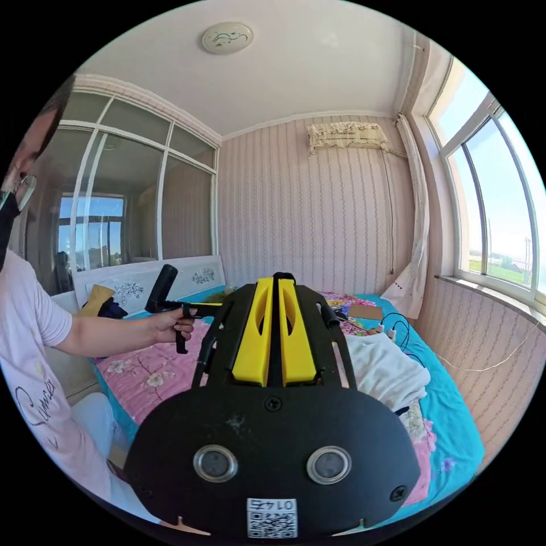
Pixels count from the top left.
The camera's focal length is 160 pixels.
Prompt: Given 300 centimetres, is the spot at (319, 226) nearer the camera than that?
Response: Yes

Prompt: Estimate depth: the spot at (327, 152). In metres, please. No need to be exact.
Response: Estimated at 1.53 metres.

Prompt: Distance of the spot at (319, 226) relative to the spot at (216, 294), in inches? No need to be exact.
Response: Straight line: 55 inches.

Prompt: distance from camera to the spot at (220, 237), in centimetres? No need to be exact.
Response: Around 227 centimetres.

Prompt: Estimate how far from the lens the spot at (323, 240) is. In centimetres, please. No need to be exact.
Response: It's 180 centimetres away.

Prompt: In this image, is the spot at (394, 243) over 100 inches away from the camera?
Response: No

